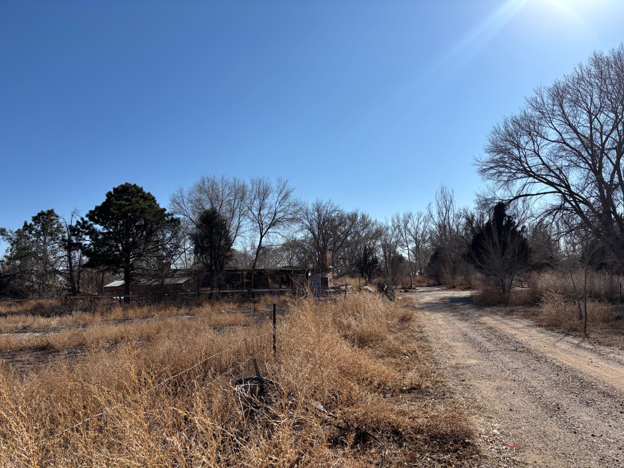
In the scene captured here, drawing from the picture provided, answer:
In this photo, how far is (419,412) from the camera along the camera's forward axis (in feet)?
14.5

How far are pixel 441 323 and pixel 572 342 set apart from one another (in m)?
4.92

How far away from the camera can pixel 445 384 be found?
566cm

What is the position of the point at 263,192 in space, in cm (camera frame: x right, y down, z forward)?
(-475, -404, 3378)

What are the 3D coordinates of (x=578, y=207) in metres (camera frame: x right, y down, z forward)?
(17.17, -1.68, 22.09)

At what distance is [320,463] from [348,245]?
46.5 metres

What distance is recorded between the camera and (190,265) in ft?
115

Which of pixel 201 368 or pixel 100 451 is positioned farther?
pixel 201 368

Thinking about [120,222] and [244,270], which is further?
[244,270]

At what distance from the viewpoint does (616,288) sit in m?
15.5

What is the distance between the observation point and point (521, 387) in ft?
17.6

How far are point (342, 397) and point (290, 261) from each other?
45598 mm

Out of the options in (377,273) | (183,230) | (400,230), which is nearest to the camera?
(183,230)

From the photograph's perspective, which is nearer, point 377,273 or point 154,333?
point 154,333

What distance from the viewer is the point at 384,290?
20.1 meters

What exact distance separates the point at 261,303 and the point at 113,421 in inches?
745

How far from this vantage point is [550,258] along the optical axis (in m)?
22.8

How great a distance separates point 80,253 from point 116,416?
2865 centimetres

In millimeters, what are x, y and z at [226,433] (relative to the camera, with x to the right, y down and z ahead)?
(-841, 1966, 3377)

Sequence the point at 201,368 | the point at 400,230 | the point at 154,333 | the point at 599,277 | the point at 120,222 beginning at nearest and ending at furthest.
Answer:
the point at 201,368, the point at 154,333, the point at 599,277, the point at 120,222, the point at 400,230

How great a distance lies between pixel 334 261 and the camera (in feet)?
157

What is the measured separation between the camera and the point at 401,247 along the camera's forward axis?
67.8m

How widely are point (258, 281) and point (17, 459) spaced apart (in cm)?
3050
